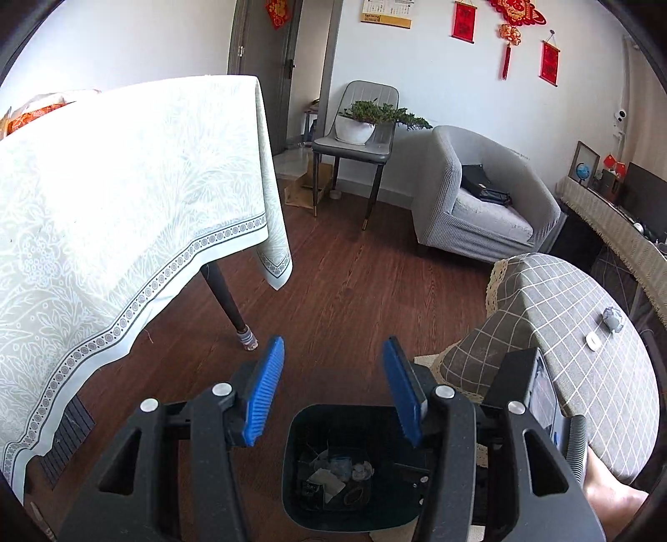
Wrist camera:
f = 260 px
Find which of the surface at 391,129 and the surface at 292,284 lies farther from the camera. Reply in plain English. The surface at 391,129 is deeper.
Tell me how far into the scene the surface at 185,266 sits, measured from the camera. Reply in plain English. Estimated at 13.0 in.
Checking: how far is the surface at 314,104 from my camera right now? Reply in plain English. Around 106.9 in.
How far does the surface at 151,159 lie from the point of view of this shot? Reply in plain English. I'd estimate 8.3 in.
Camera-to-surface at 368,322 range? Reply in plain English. Somewhere near 35.8 in.
